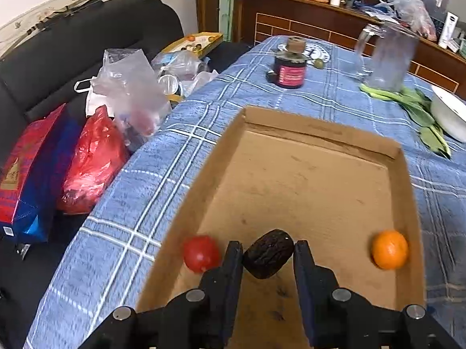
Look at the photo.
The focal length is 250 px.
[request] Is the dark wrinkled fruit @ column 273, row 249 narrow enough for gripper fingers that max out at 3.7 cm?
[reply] yes
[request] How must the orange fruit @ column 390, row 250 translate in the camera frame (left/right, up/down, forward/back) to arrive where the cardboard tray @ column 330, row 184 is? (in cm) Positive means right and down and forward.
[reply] [-4, -6, 8]
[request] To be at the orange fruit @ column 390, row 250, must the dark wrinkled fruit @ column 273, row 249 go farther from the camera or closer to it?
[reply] farther
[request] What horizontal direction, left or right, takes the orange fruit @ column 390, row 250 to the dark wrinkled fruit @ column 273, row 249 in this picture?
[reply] left
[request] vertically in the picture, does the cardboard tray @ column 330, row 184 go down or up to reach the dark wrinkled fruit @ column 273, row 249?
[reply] down
